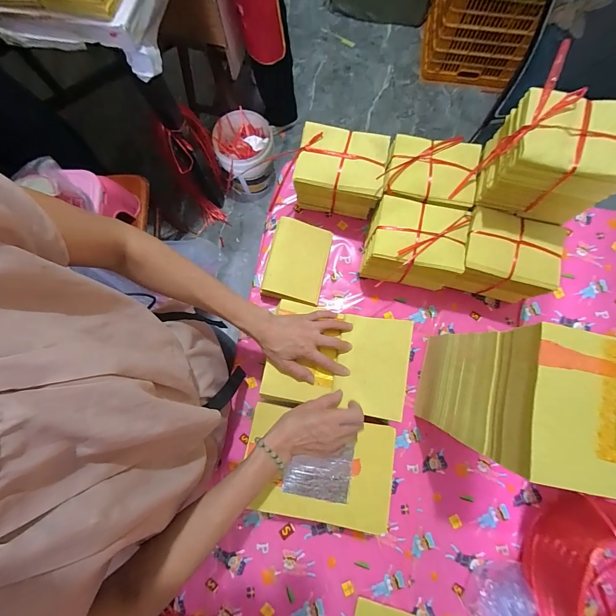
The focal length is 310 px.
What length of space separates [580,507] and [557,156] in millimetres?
591

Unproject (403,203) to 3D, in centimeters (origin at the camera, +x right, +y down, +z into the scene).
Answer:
(17.5, -19.1, 55.9)

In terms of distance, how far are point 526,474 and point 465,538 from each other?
1.177 ft

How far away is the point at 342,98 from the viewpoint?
1582 millimetres

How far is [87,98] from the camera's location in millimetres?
1288

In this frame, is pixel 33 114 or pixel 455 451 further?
pixel 33 114

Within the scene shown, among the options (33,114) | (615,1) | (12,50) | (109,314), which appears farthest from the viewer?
(12,50)

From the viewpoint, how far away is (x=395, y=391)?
1.636ft

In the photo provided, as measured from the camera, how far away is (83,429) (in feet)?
0.687

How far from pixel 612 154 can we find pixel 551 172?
7.4 cm

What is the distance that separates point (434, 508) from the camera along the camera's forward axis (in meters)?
0.571

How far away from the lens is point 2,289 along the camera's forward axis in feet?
0.662

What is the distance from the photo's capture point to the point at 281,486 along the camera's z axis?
1.583 feet

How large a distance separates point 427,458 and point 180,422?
0.497m

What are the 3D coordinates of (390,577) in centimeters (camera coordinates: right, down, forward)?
(14.8, 48.2, 54.8)

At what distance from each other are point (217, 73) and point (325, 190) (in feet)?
4.455

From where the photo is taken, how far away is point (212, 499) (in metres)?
0.376

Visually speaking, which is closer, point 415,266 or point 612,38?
point 415,266

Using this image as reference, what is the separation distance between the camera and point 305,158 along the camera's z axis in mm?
568

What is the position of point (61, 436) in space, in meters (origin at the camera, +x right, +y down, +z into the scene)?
(-0.160, 0.083, 0.199)

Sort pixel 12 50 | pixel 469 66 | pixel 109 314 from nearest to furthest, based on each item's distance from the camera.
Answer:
1. pixel 109 314
2. pixel 12 50
3. pixel 469 66

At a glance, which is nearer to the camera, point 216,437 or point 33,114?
point 216,437

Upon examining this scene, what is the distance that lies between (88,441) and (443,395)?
0.477m
